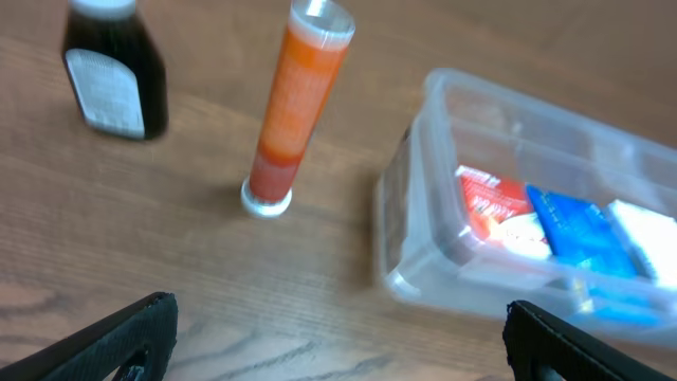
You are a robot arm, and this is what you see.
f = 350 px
(1) How much reach is still needed along the approach axis to get level with the orange tube bottle near (x=321, y=25)? Measure in cm. No need to be exact. Digits only.
Solution: 8
(2) How far the fingers are from the container near (x=488, y=128)? Measure in cm. No need to be exact. Digits only.
Solution: 21
(3) Compute the x-y correction (end-effector frame, no approach) needed to point the gripper at the orange tube bottle near (x=321, y=25). Measure in cm. No need to be exact. Digits only. Positive means right and down.
Solution: [-1, -7]
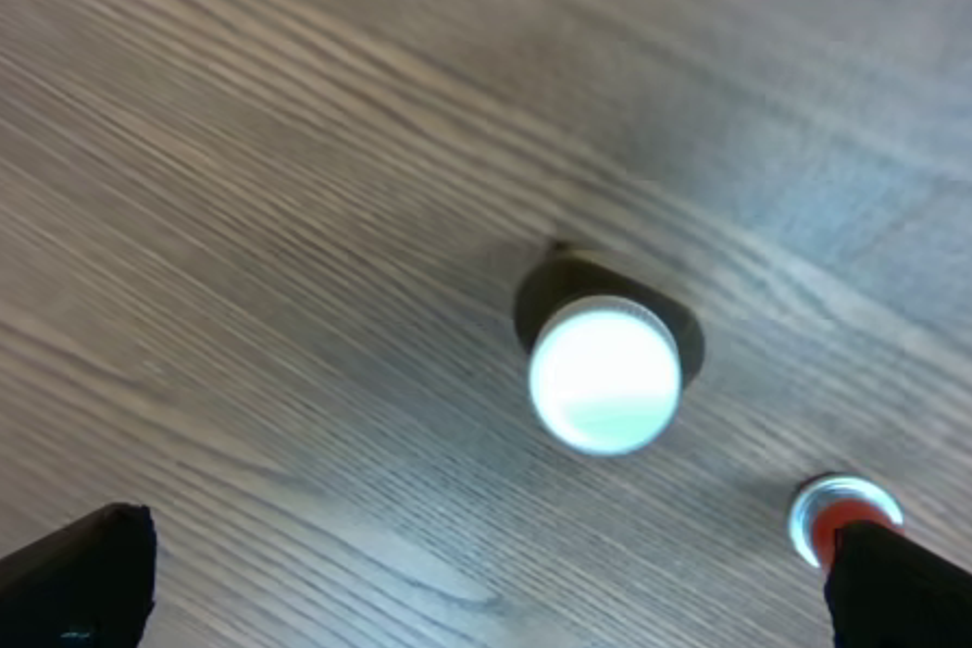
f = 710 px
(4) How much reach is still needed along the approach axis to get level with the white cap near (x=605, y=359)? Measure in cm. No need to be exact. Digits only.
Solution: 5
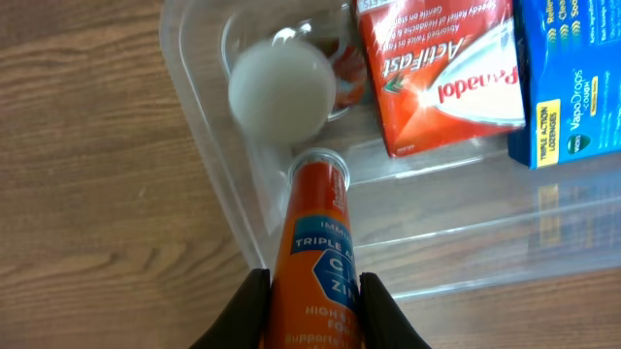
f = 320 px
(5) How much reach is still needed along the approach axis to get level with the container near (x=471, y=222)? Measure in cm. No need to be exact. Digits only.
Solution: 12
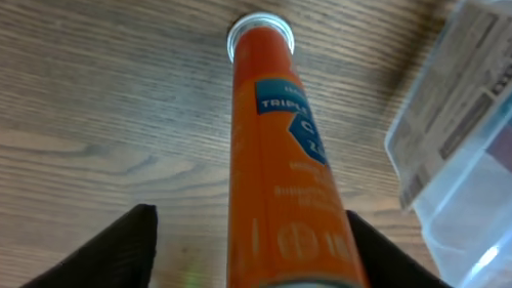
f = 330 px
(6) How much reach is still needed along the approach axis to get level with the container near (x=478, y=138)? Measure in cm. No need to be exact. Digits only.
Solution: 3
